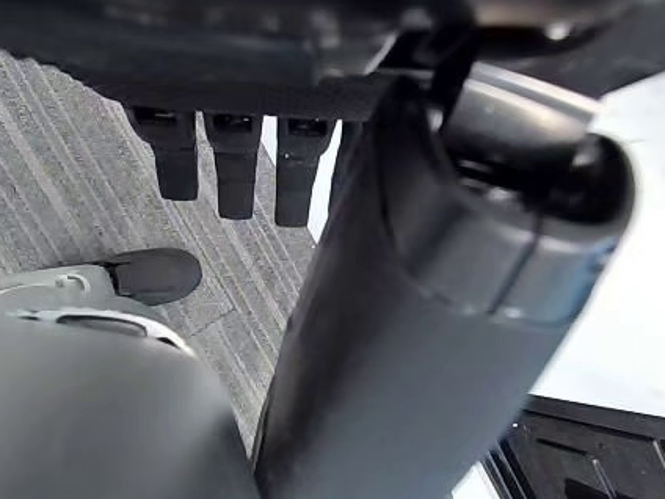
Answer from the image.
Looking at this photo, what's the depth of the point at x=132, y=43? Estimated at 4.9 cm.
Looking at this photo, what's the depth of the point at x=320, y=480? Estimated at 7.6 cm.
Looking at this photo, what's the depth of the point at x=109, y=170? Estimated at 53.5 cm.
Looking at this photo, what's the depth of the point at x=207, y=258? Estimated at 58.3 cm.
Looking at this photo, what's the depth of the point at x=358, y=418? Estimated at 6.5 cm.
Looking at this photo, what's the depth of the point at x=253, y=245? Estimated at 61.0 cm.
